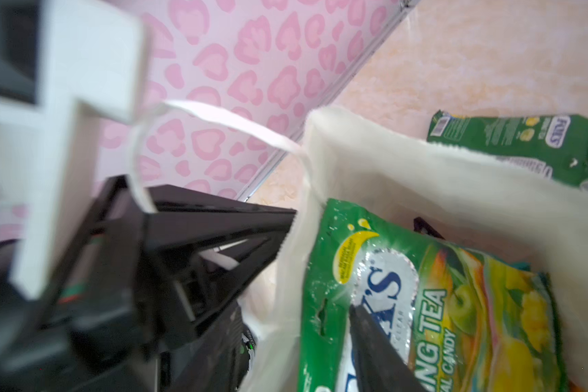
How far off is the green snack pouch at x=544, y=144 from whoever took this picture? It's roughly 27 cm from the lens.
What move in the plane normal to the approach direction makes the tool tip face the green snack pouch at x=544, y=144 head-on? It needs 29 cm to the right and 1 cm up.
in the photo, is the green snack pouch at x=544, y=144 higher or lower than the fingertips In the photo, the green snack pouch at x=544, y=144 appears higher than the fingertips.
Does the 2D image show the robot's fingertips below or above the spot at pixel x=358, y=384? The robot's fingertips appear above the spot at pixel x=358, y=384 in the 2D image.
